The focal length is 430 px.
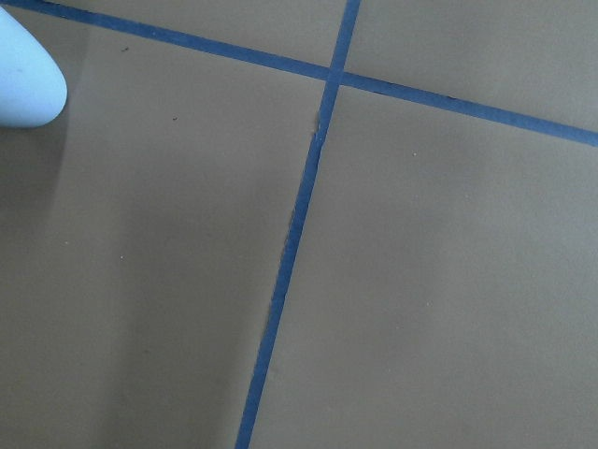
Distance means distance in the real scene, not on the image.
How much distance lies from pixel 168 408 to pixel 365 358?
0.506ft

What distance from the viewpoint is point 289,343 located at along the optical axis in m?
0.327

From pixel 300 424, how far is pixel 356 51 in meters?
0.284

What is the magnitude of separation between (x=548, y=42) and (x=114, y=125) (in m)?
0.334

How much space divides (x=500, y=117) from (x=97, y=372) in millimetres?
361

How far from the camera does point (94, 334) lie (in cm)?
32.9

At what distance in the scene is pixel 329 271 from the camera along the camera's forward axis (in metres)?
0.326

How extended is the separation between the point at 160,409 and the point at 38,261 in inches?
5.74

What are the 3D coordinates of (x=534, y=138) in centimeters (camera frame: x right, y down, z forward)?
(17.6, -6.3, 32.4)

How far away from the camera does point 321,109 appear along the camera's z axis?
326mm

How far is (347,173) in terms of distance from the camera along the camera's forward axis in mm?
326

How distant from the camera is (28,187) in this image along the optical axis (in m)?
0.330

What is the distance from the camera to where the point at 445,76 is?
0.325 meters

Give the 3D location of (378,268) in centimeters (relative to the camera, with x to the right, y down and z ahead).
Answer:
(5.9, 3.5, 32.6)

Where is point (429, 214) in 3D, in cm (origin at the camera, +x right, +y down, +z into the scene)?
(9.7, -0.6, 32.5)

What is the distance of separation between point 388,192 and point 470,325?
0.117 metres

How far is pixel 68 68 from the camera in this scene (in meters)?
0.330

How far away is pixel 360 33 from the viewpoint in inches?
12.84
